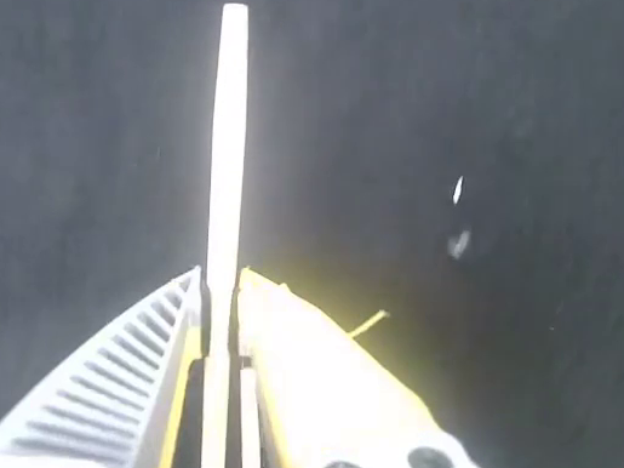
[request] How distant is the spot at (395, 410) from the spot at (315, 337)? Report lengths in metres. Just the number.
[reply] 0.024
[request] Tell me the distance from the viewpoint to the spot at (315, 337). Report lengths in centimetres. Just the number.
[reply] 10.9
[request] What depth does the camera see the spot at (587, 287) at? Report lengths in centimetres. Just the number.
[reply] 19.8
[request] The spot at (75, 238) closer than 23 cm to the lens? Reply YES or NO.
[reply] YES.
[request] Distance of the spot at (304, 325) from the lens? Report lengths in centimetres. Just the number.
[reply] 11.3
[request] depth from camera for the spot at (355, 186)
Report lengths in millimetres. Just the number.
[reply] 182
